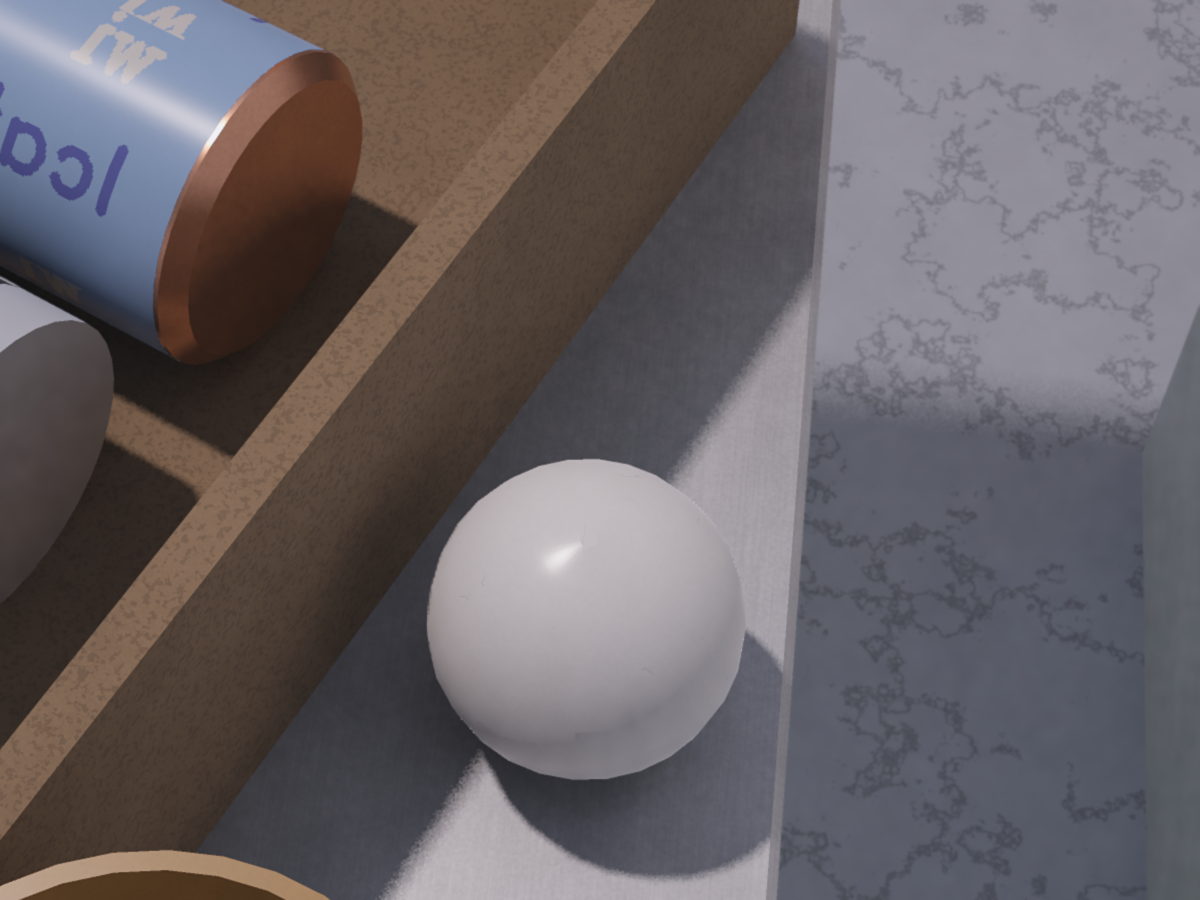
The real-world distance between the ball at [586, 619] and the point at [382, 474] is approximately 5.3 cm.
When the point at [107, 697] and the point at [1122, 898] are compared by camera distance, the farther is the point at [1122, 898].
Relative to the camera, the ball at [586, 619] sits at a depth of 41.7 cm.
